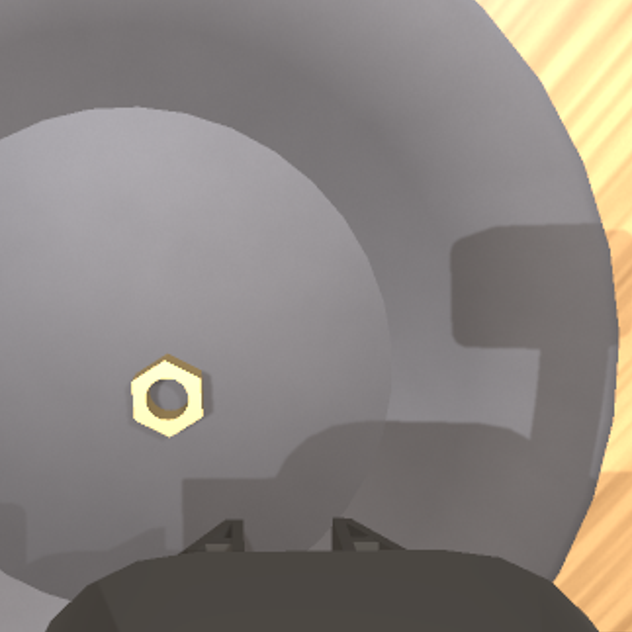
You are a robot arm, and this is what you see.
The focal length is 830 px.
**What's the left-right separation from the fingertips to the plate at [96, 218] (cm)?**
5.0 cm left or so.

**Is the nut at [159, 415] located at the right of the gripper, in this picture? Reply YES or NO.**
NO

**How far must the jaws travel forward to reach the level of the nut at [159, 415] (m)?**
Approximately 0.068 m.

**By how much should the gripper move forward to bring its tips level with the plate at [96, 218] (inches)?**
Close to 3.1 in.

